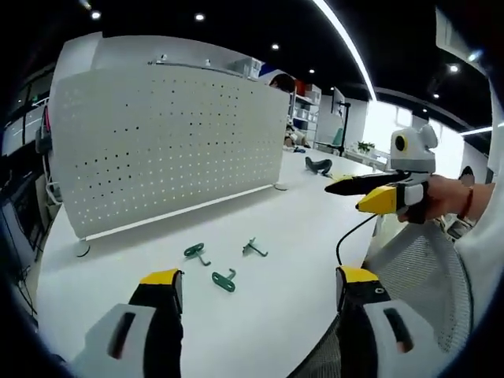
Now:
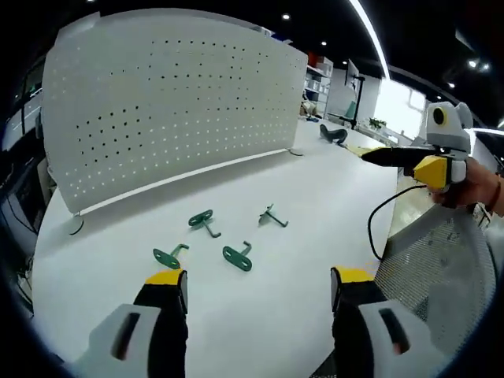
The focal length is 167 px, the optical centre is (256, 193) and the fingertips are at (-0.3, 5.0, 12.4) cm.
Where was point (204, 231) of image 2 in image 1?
[197, 260]
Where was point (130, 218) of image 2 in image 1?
[133, 247]
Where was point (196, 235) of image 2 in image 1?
[190, 263]
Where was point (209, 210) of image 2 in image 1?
[200, 243]
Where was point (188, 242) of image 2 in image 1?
[184, 268]
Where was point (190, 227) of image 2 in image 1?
[185, 257]
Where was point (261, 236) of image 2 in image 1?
[245, 265]
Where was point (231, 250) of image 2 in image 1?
[219, 275]
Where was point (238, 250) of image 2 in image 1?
[225, 276]
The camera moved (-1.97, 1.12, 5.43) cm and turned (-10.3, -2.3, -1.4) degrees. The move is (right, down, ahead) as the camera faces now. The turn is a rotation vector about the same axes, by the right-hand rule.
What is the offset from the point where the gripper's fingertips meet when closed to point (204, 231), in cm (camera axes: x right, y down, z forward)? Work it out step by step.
In image 1: (197, 260)
Lens distortion: small
With the camera's turn undone = (197, 260) rotated by (10.3, 2.3, 1.4) degrees = (206, 225)
Parallax in y = 225 − 231 = -6 px, too small to triangulate
Depth ≈ 24.7 cm
Right of the camera ≈ -8.1 cm
Down from the camera ≈ 5.9 cm
From the fingertips = (right, down, depth) − fingertips = (-8.1, 5.9, 24.7) − (-0.3, 5.0, 12.4) = (-7.8, 0.9, 12.3) cm
Is that point where the fingertips would close? no
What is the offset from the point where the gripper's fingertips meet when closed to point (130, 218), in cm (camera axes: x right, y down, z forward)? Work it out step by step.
In image 1: (133, 247)
Lens distortion: too large to triangulate
Depth ≈ 23.7 cm
Right of the camera ≈ -22.8 cm
Down from the camera ≈ 4.6 cm
From the fingertips = (right, down, depth) − fingertips = (-22.8, 4.6, 23.7) − (-0.3, 5.0, 12.4) = (-22.5, -0.4, 11.3) cm
Is that point where the fingertips would close? no
